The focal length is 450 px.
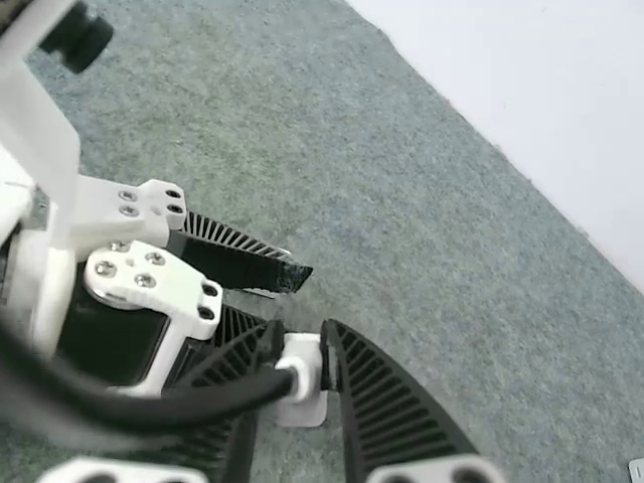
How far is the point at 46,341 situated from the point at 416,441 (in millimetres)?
97

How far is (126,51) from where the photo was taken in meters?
0.337

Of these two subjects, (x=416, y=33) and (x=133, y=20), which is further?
(x=416, y=33)

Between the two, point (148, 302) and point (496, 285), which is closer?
point (148, 302)

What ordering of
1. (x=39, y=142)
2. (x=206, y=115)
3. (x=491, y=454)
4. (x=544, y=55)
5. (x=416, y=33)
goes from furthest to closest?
1. (x=416, y=33)
2. (x=544, y=55)
3. (x=206, y=115)
4. (x=491, y=454)
5. (x=39, y=142)

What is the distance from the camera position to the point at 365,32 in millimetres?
433

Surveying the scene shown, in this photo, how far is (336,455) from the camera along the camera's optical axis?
268 mm

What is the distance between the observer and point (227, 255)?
179 millimetres

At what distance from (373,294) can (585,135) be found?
0.874ft

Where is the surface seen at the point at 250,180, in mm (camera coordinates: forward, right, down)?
(324, -58, -44)

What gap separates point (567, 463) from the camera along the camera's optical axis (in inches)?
12.36

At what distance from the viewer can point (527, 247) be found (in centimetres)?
38.5

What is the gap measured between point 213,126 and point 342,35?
0.551 feet

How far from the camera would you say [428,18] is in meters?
0.469

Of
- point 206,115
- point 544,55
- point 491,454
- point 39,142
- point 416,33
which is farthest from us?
point 416,33

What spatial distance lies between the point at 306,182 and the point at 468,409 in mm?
195

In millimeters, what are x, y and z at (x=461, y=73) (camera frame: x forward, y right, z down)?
(455, 130, -168)

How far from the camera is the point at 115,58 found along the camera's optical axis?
331mm

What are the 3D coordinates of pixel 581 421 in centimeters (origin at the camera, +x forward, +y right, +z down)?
(33.2, 18.2, 13.1)

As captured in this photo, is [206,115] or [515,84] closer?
[206,115]

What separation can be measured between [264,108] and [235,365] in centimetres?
28.5

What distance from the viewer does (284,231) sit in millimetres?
316

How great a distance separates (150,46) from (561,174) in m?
0.382
